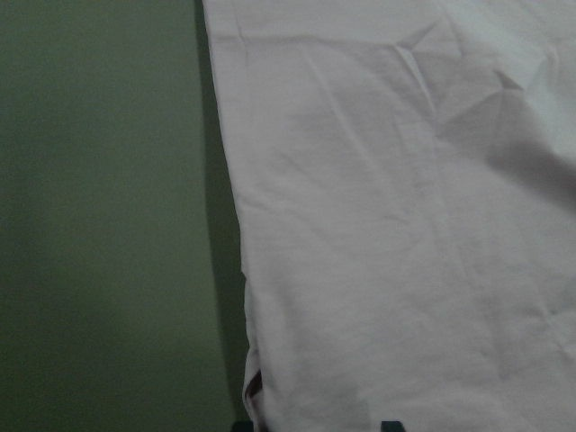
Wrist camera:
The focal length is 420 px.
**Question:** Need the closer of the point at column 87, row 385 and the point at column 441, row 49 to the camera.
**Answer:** point at column 87, row 385

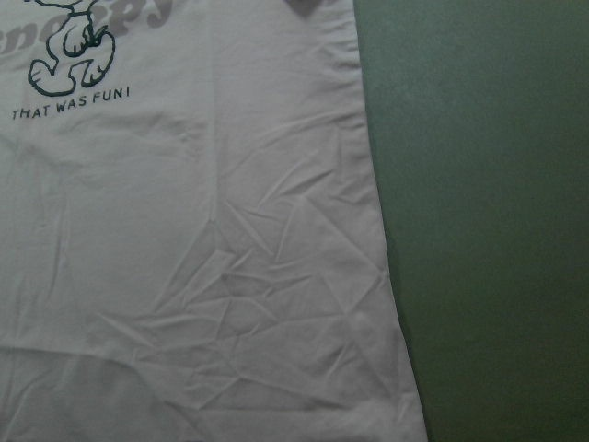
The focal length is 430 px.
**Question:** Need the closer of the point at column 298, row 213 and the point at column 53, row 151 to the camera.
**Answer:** point at column 298, row 213

